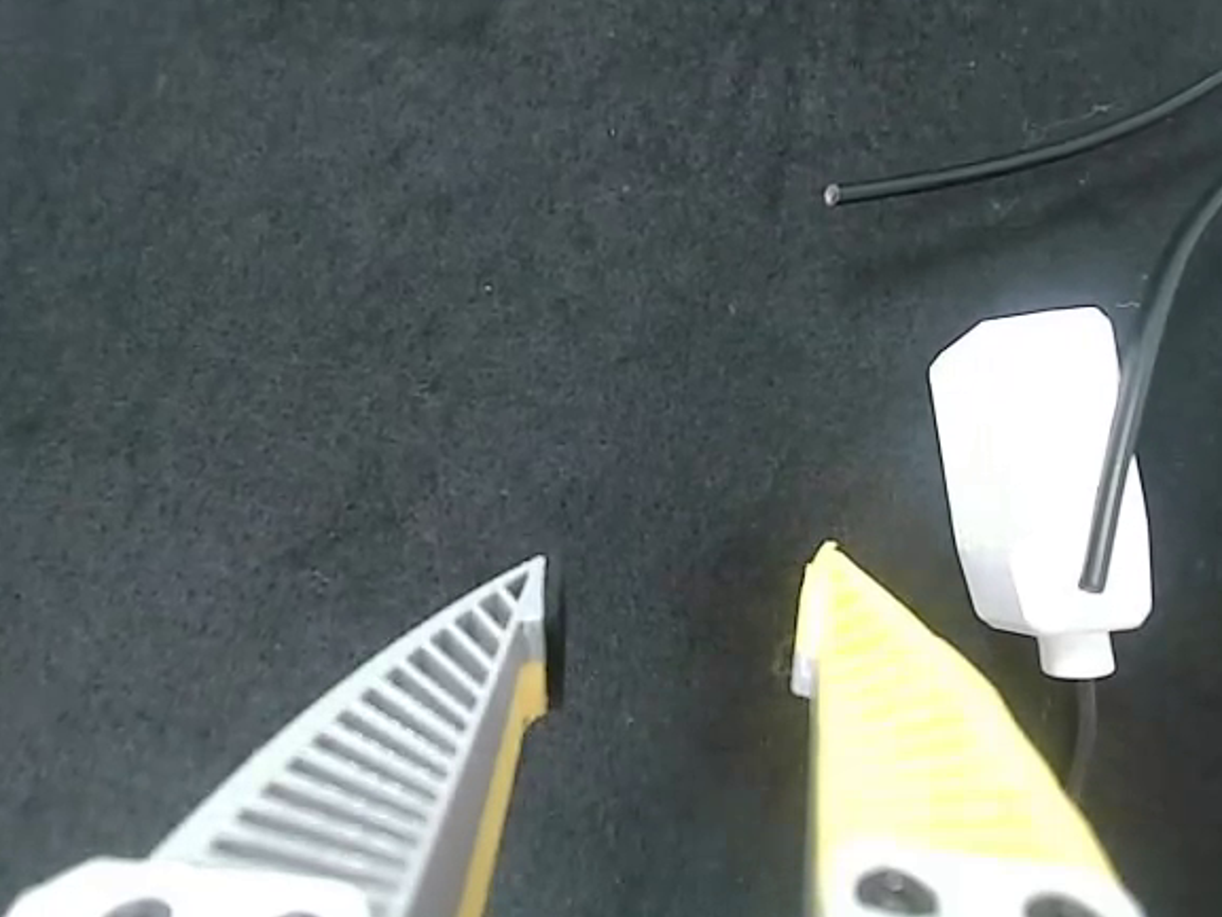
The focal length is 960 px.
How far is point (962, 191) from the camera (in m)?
0.179
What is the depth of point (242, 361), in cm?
17.7
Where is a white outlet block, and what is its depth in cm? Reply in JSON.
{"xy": [1036, 471], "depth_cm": 14.4}
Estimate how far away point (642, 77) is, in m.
0.184
